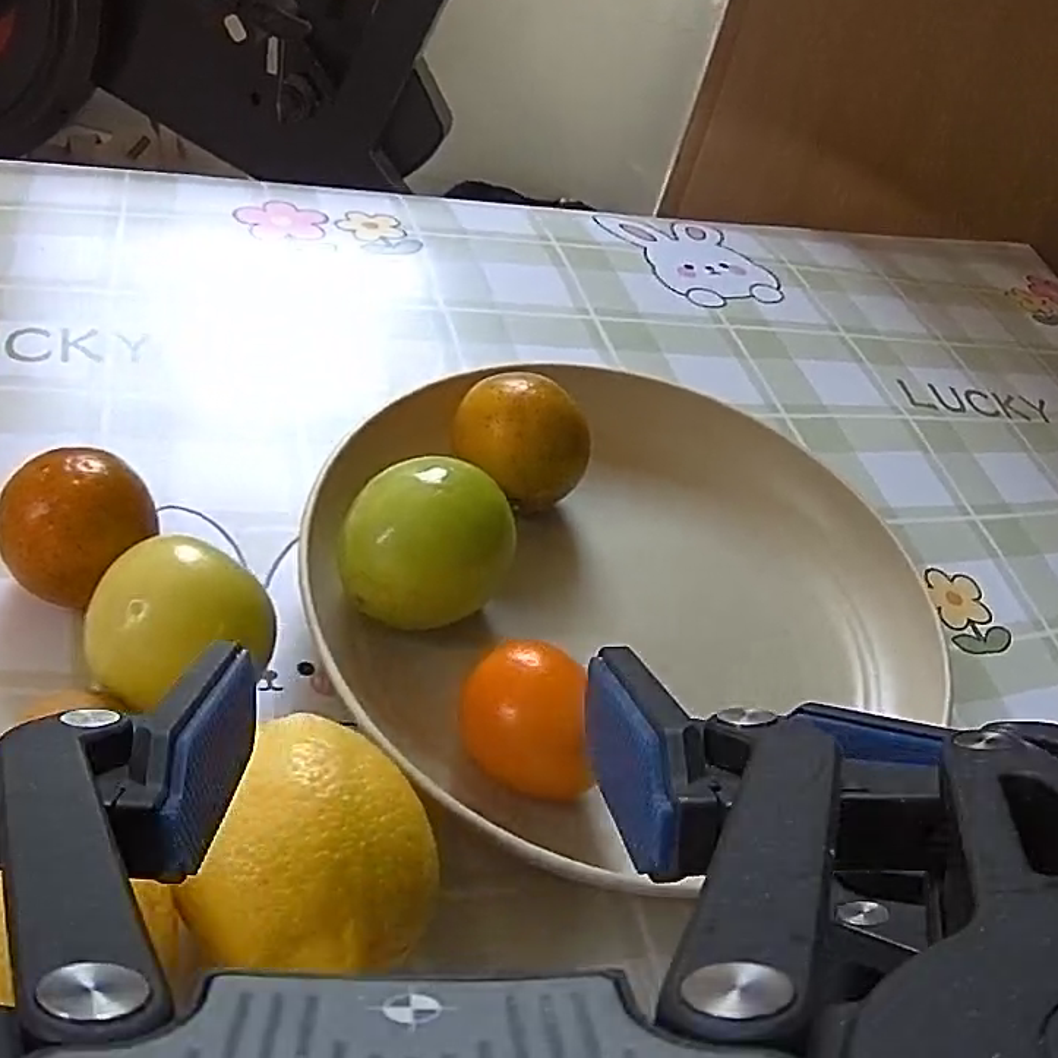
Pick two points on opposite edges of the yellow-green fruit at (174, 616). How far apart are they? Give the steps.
Real span: about 4.5 cm
Endpoints: (83, 643), (265, 590)
Span in the image = sqrt((265 - 83)^2 + (643 - 590)^2) = 190 px
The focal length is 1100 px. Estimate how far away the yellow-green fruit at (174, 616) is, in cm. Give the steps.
Depth = focal length * real span / span in the image = 1100 * 4.5 / 190 = 26.1 cm
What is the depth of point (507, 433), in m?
0.32
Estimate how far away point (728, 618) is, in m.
0.32
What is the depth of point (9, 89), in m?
1.15
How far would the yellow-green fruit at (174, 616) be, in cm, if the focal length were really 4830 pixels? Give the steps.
Depth = focal length * real span / span in the image = 4830 * 4.5 / 190 = 114.4 cm
